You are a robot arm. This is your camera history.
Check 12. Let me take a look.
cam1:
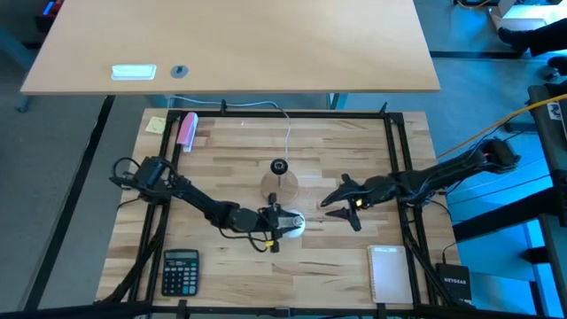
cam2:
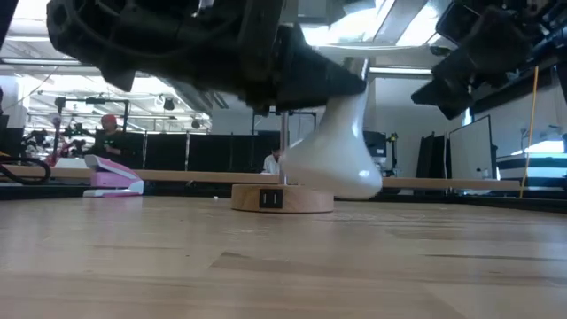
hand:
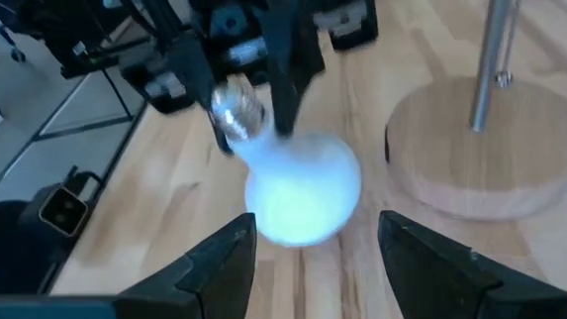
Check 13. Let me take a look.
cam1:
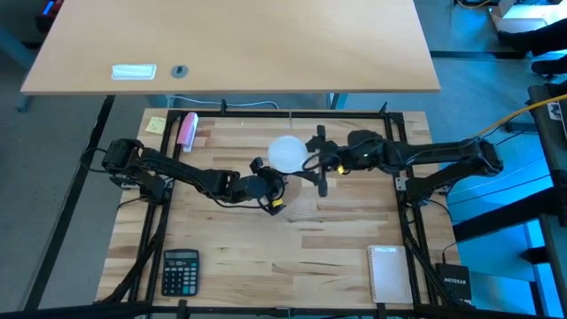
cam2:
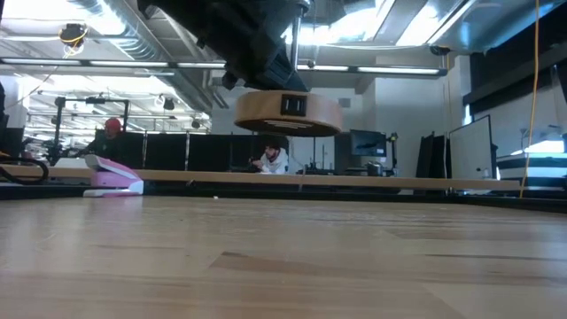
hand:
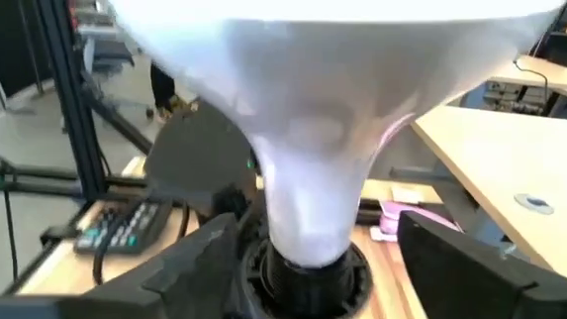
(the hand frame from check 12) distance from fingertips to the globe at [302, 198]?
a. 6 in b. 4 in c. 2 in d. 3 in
d.
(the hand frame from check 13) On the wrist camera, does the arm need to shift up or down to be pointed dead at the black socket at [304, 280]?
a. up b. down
b.
